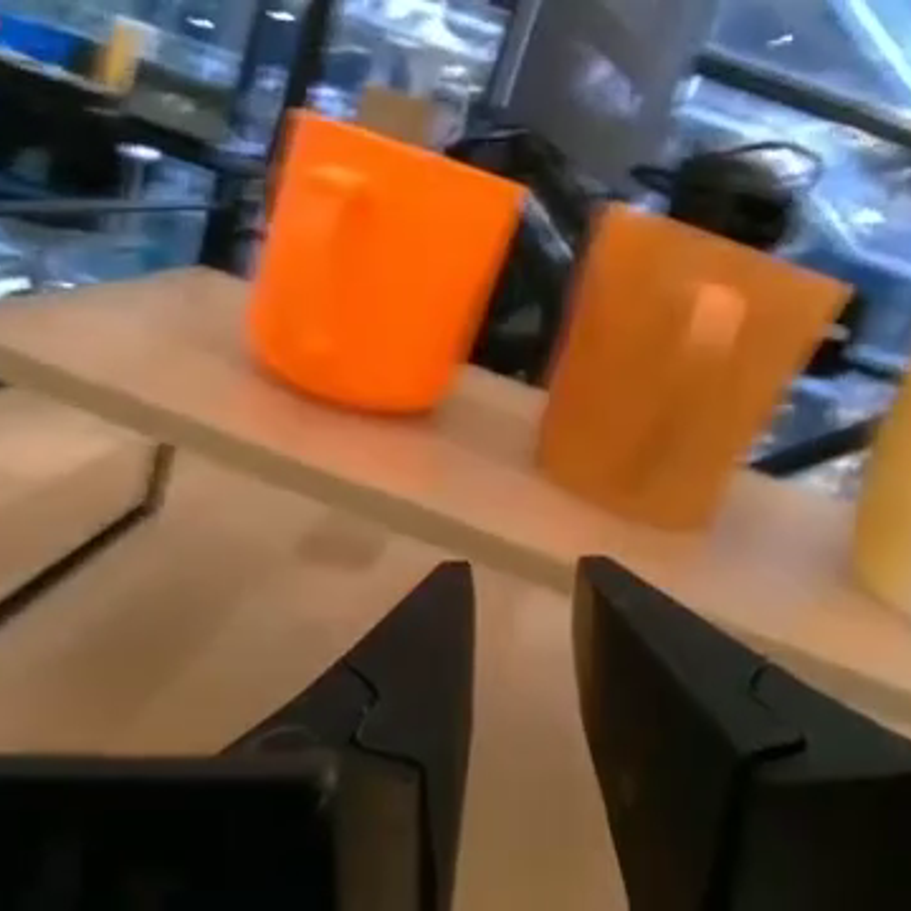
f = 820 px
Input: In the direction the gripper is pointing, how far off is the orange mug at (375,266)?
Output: The orange mug at (375,266): 16.9 centimetres.
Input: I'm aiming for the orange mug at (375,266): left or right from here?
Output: Left, I think.
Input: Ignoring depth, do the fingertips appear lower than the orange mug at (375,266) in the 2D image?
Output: Yes.
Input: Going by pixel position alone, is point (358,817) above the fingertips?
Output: No.
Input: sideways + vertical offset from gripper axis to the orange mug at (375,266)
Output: You'd move 3.0 centimetres left and 2.6 centimetres up.
